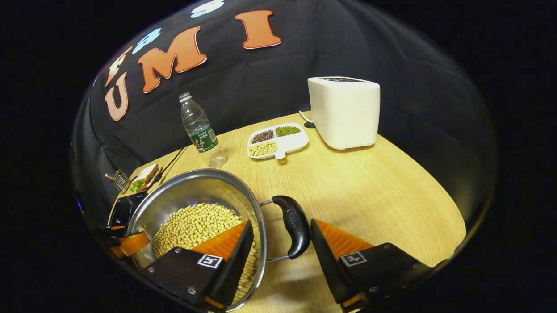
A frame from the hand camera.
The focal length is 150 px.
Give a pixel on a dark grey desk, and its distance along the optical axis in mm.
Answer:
This photo doesn't show any dark grey desk.
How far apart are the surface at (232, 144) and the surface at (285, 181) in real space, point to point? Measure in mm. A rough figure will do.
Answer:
244 mm.
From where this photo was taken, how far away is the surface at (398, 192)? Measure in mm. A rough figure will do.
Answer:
158 mm.
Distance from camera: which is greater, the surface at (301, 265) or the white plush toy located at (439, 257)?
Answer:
I can't tell, because I don't see any white plush toy.
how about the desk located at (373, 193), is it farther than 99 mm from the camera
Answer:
Yes.
